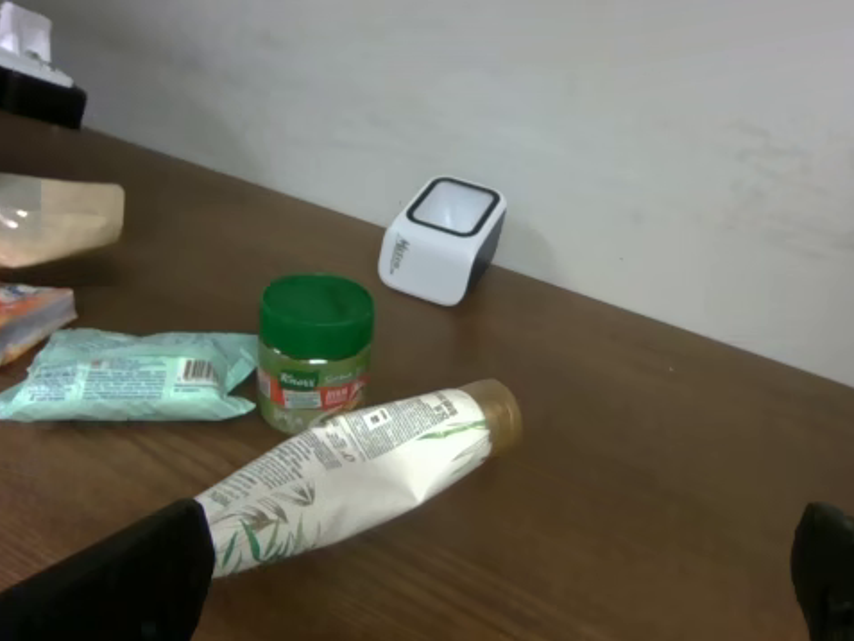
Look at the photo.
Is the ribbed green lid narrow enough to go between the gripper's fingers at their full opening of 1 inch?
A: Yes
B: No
B
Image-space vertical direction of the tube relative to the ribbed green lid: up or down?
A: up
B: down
B
